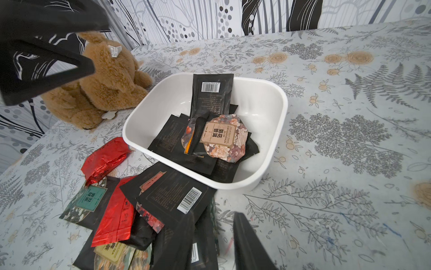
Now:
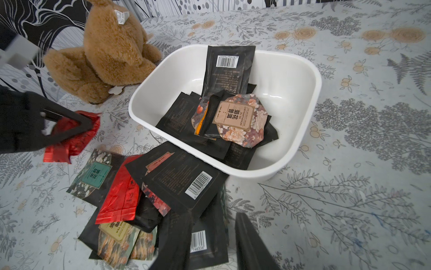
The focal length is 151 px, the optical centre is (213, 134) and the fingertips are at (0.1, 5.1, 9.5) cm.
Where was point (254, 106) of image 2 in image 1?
[236, 125]
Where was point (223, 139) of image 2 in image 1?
[210, 156]
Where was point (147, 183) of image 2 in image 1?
[141, 202]
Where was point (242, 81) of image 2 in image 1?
[225, 103]
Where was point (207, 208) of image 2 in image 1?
[198, 221]
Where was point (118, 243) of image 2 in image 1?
[114, 264]
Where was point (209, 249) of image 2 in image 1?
[200, 260]
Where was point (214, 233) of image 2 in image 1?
[205, 245]
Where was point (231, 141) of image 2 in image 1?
[217, 157]
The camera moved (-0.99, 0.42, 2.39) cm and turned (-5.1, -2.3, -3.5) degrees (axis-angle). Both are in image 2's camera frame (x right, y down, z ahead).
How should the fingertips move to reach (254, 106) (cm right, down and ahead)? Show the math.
Match in image 1: (236, 125)
Lens distortion: small
Corrected for the turn = (236, 125) rotated by (5.1, 2.3, 3.5) degrees = (243, 113)
Parallax in x = 243 - 254 = -11 px
Pixels from centre = 243 - 213 = 30 px
Depth = (focal length · move right - pixels from centre · move ahead) / parallax = (151 · (-0.99) - 30 · 2.39) / (-11) = (-149.49 - 71.7) / (-11) = -221.19 / (-11) = 20.1 cm
Right of the camera ≈ 5.5 cm
Down from the camera ≈ -3.5 cm
Offset = (right, down, depth) - fingertips = (5.5, -3.5, 20.1) - (0.1, 5.1, 9.5) = (5.4, -8.6, 10.6) cm
Is that point where the fingertips would close? no
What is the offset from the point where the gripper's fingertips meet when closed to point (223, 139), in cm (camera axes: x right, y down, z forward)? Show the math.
Match in image 1: (210, 156)
Lens distortion: small
Corrected for the turn = (210, 156) rotated by (5.1, 2.3, 3.5) degrees = (215, 142)
Parallax in x = 215 - 223 = -8 px, too small to triangulate
Depth ≈ 20.1 cm
Right of the camera ≈ 1.4 cm
Down from the camera ≈ 0.5 cm
Offset = (right, down, depth) - fingertips = (1.4, 0.5, 20.1) - (0.1, 5.1, 9.5) = (1.3, -4.6, 10.6) cm
Is that point where the fingertips would close? no
